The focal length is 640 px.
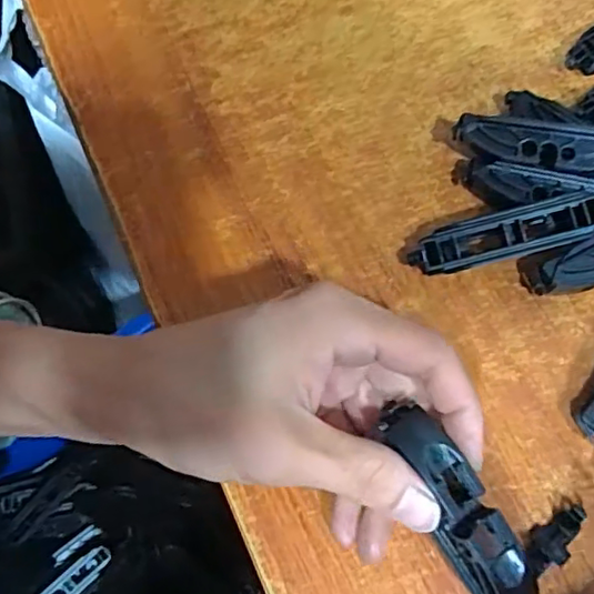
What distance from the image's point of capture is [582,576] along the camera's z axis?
22.3 cm

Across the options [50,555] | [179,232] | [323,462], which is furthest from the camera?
[50,555]

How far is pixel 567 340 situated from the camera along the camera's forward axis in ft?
0.839

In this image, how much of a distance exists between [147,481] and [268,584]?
349mm

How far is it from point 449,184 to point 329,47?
9.8cm

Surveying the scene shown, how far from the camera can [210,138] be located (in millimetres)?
300

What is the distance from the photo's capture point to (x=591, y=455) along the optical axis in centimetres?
23.7

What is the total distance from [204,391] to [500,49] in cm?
23.8

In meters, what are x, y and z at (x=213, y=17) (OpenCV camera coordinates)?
(-0.042, -0.144, 0.329)

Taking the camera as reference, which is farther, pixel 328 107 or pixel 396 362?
pixel 328 107

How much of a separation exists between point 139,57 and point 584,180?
0.717 ft

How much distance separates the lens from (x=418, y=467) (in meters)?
0.199

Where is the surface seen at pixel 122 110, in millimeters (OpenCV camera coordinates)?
(-82, -88, 307)

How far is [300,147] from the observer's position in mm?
297

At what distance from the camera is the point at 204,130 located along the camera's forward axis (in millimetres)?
302

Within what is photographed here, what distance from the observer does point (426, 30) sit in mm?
321

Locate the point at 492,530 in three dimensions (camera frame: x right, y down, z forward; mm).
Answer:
(61, 72, 200)

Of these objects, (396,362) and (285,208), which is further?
(285,208)

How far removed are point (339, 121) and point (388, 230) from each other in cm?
6.2

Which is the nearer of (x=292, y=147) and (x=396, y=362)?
(x=396, y=362)

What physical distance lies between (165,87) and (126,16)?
0.051 m

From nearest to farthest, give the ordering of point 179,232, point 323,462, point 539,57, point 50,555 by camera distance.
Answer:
1. point 323,462
2. point 179,232
3. point 539,57
4. point 50,555

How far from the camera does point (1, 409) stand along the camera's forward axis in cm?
21.7
